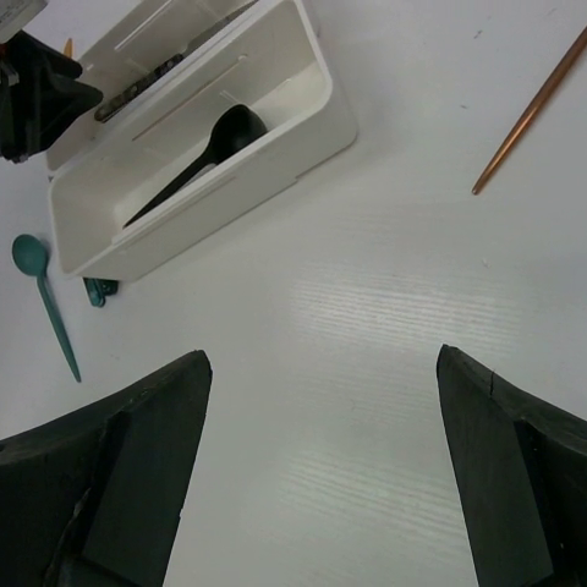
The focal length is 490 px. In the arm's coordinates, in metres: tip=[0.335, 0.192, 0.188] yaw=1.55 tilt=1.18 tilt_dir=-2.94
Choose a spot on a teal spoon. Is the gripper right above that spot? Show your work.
Teal spoon: at (50, 307)
Going straight down, the gripper lands at: (456, 387)
Gap right in the image ≈ -0.395 m
Gap up in the image ≈ 0.092 m
Image right, in the arm's axes = (cos(yaw), sin(yaw)) = (cos(1.55), sin(1.55)) = (0.021, 1.000)
Image up, in the arm's axes = (-sin(yaw), cos(yaw)) = (-1.000, 0.021)
Move = gap right × image right + gap up × image up = -0.395 × (0.021, 1.000) + 0.092 × (-1.000, 0.021) = (-0.100, -0.393) m
Goal = tip + move = (0.335, 0.192) + (-0.100, -0.393) = (0.235, -0.201) m
Length of the move = √((-0.100)² + (-0.393)²) = 0.406 m
Lined up (within 0.02 m)? 0.406 ≥ 0.02, so no
